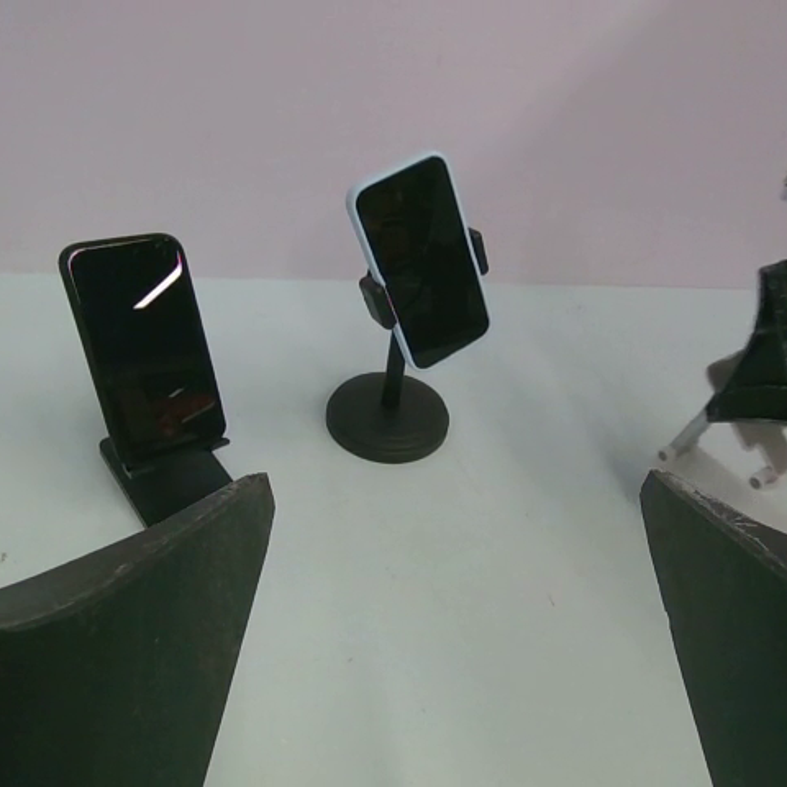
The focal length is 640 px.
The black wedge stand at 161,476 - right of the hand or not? no
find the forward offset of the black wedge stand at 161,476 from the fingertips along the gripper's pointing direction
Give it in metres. 0.182 m
